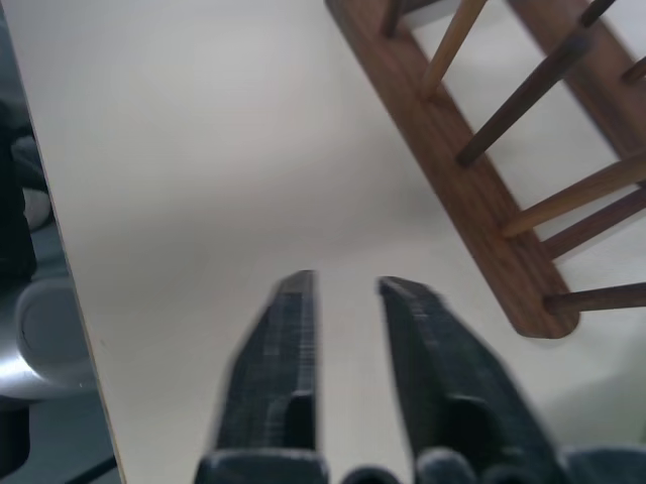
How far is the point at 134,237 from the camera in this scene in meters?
0.18

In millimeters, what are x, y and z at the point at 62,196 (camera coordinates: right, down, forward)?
(-118, -22, 185)

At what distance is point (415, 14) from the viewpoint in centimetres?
21.6

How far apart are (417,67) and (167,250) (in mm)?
156

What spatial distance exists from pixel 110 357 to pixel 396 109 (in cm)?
17.8

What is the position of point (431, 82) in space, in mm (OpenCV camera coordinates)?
(57, -79, 194)

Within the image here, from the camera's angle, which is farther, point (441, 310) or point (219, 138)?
point (219, 138)

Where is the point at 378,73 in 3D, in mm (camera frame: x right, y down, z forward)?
(33, -89, 207)

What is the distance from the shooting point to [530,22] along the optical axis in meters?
0.23

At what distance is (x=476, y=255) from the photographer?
0.617 feet

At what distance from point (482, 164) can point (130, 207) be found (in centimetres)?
17.0

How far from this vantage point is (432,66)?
0.19 meters

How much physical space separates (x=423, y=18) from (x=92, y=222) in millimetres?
200

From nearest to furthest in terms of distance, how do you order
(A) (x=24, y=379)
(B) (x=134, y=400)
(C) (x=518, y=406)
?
(C) (x=518, y=406) → (B) (x=134, y=400) → (A) (x=24, y=379)

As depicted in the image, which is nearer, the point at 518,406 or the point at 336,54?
the point at 518,406

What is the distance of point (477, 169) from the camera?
194mm

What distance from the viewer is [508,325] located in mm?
185

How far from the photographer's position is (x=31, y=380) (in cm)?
29.5

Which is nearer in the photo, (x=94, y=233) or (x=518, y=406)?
(x=518, y=406)

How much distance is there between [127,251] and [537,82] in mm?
176

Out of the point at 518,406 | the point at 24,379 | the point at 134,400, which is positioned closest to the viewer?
the point at 518,406

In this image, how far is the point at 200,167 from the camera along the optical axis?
0.629 feet

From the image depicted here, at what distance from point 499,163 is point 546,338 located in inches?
3.43
